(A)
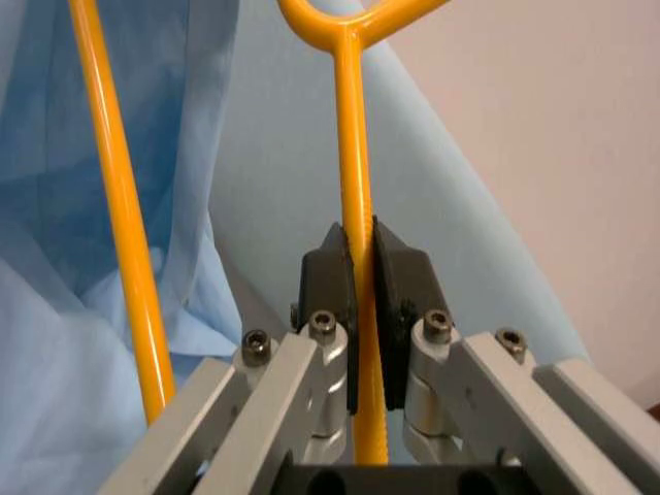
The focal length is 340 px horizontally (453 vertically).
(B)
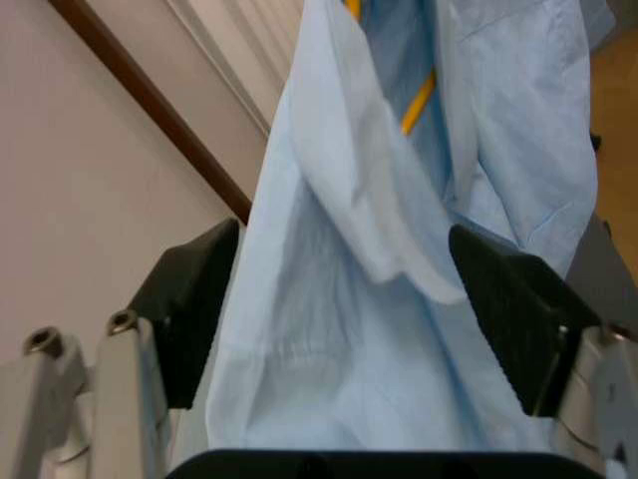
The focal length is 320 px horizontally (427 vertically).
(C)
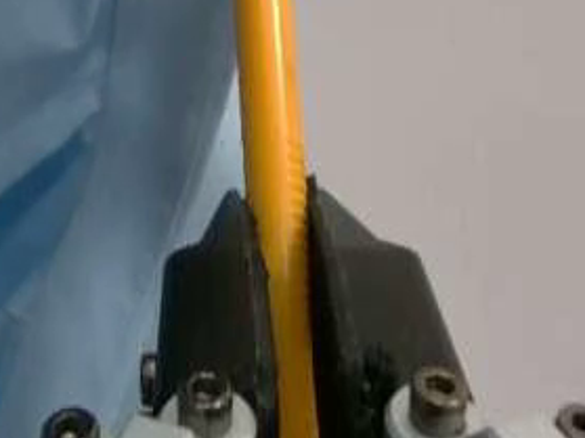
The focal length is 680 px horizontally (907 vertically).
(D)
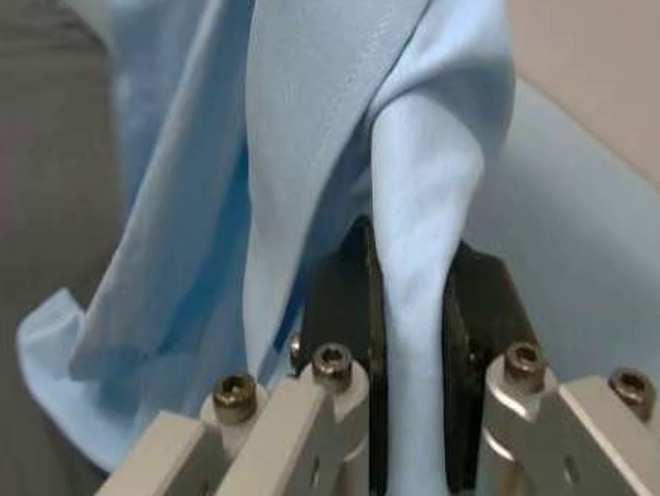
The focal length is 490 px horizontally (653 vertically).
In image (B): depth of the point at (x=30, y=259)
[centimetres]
45.3
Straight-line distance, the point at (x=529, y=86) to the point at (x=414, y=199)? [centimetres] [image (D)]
56.5
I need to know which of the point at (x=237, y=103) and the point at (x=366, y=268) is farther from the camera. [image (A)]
point at (x=237, y=103)
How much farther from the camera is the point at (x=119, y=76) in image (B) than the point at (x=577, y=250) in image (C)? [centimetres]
16.2
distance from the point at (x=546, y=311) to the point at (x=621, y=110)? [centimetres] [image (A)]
24.6
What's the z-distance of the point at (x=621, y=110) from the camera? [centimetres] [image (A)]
48.1
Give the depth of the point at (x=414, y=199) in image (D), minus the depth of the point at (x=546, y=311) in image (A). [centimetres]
-42.1
